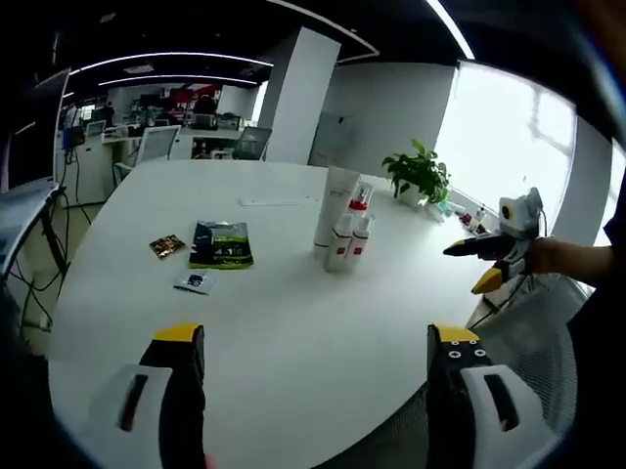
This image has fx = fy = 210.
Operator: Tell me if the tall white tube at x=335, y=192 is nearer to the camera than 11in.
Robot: No
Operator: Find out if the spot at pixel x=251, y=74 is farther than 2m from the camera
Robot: Yes
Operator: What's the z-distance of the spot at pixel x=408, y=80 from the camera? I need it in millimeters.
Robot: 2164mm
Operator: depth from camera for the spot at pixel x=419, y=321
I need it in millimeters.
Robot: 316mm
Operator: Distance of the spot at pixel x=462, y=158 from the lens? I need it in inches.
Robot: 74.8in
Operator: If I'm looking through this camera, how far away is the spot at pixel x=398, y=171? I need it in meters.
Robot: 1.031m
